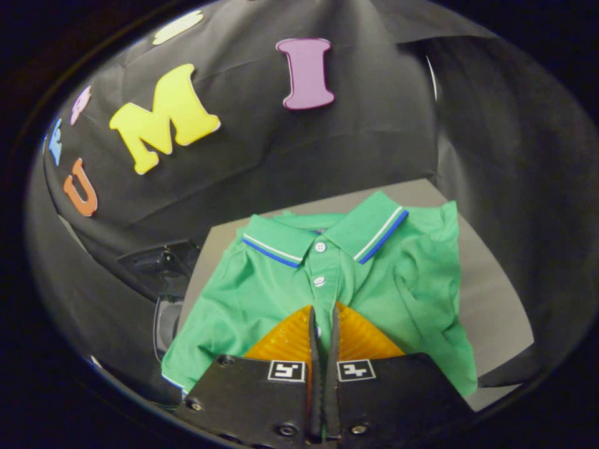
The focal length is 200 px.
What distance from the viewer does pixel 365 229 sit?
0.537ft

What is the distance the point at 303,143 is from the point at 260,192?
0.767 ft

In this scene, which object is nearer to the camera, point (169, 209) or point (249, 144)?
point (249, 144)

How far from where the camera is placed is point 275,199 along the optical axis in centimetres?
69.2

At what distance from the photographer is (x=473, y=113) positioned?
0.749ft

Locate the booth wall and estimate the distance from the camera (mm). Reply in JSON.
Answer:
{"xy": [357, 137], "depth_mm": 532}

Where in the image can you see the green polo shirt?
(321, 280)

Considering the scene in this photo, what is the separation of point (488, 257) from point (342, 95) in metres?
0.55

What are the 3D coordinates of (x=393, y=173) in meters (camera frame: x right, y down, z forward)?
(0.289, -0.186, 0.561)

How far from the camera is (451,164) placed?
1.311 ft

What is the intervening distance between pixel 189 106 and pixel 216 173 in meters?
0.28

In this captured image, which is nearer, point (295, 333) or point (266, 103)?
point (295, 333)

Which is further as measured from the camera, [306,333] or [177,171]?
[177,171]

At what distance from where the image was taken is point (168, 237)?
30.17 inches

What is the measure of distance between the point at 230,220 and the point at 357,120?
59.1cm

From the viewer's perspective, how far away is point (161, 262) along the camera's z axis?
383 mm

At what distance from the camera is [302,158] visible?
588 millimetres

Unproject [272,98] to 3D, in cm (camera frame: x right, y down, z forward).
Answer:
(-8.9, -39.3, 44.3)

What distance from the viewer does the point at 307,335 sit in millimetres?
95
